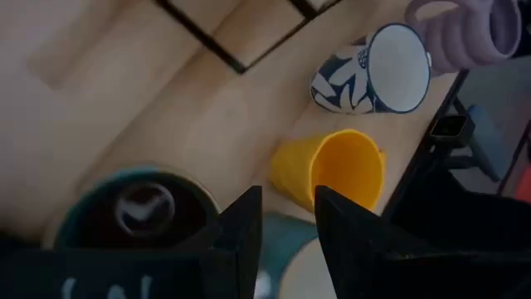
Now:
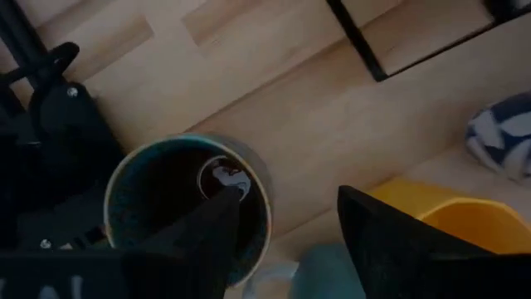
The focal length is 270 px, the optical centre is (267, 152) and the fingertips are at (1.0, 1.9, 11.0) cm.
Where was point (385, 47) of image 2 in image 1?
[237, 46]
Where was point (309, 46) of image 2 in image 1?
[173, 61]
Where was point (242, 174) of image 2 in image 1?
[157, 195]
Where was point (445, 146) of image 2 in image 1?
[305, 106]
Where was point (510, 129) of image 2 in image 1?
[334, 81]
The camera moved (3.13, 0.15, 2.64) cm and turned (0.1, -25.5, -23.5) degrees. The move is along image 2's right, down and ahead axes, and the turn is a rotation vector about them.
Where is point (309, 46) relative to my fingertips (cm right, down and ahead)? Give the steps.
Match in image 1: (173, 61)
Lens distortion: small
With the camera's turn undone = (173, 61) rotated by (-0.1, 25.5, 23.5) degrees = (336, 58)
Disparity in x = 336 - 309 = 27 px
Pixels from centre = 336 - 267 = 69 px
Depth = (focal length · move right - pixels from centre · move ahead) / disparity = (270 · 3.13 - 69 · 2.64) / 27 = (845.1 - 182.16) / 27 = 662.94 / 27 = 24.6 cm
Right of the camera = (x - centre x) · depth / focal length = (309 - 267) · 24.6 / 270 = 3.8 cm
Down from the camera = (y - centre y) · depth / focal length = (46 - 152) · 24.6 / 270 = -9.7 cm
From the fingertips = (right, down, depth) - fingertips = (3.8, -9.7, 24.6) - (1.0, 1.9, 11.0) = (2.8, -11.6, 13.6) cm
Between the fingers? no
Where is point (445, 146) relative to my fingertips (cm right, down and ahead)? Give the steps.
Match in image 1: (305, 106)
Lens distortion: small, but the parallax is too slight for a reliable depth
Estimated depth ≈ 25.3 cm
Right of the camera ≈ 17.0 cm
Down from the camera ≈ -0.5 cm
From the fingertips = (right, down, depth) - fingertips = (17.0, -0.5, 25.3) - (1.0, 1.9, 11.0) = (16.0, -2.4, 14.3) cm
Between the fingers? no
